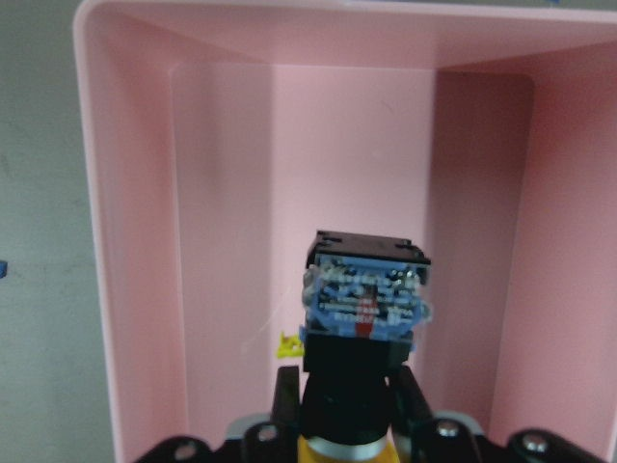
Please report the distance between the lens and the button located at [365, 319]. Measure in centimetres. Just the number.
13.0
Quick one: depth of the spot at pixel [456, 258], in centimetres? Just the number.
29.2
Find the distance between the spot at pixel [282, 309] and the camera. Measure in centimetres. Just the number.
29.1
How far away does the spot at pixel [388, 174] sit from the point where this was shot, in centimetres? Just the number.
27.7
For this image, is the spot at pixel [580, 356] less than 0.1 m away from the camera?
no
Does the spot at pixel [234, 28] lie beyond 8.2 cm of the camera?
yes
